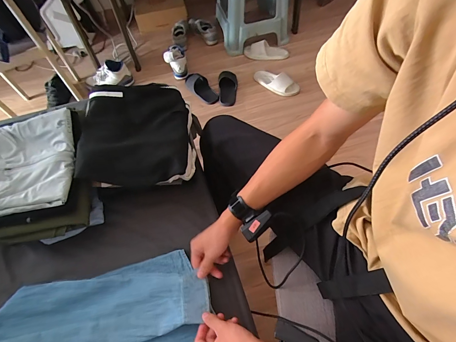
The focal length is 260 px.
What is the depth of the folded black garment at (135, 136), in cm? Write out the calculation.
Edges: (76, 155), (196, 155)
Physical span across the line of sight ≈ 29.5 cm
Span in pixels = 196 - 76 = 120 px
Distance = focal length · physical span / span in pixels = 260 · 29.5 / 120 = 63.9 cm
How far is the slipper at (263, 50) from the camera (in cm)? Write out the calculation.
Edges: (243, 51), (288, 51)
Physical span across the line of sight ≈ 26.7 cm
Span in pixels = 288 - 243 = 45 px
Distance = focal length · physical span / span in pixels = 260 · 26.7 / 45 = 154.3 cm
